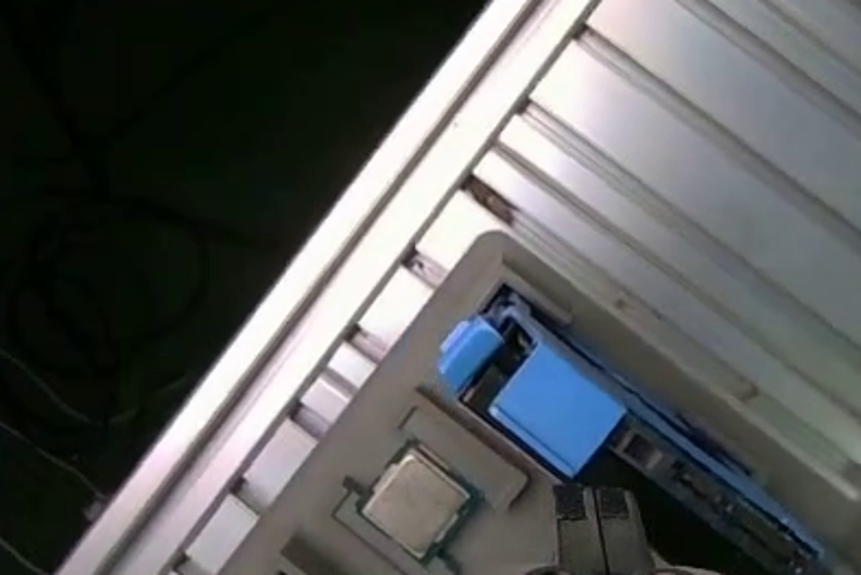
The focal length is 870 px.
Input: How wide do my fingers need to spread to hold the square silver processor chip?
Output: 1.4 inches.
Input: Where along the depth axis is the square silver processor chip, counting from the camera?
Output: 13.4 inches.
